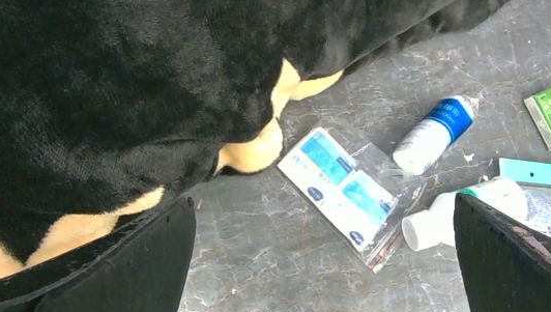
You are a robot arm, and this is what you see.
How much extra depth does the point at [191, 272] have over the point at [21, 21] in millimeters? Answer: 157 millimeters
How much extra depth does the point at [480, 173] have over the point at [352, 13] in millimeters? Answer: 87 millimeters
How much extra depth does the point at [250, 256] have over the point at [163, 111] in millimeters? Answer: 119 millimeters
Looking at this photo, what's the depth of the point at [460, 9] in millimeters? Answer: 407 millimeters
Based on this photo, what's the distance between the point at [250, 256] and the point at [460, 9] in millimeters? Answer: 297 millimeters
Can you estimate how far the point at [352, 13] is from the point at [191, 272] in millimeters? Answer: 226 millimeters
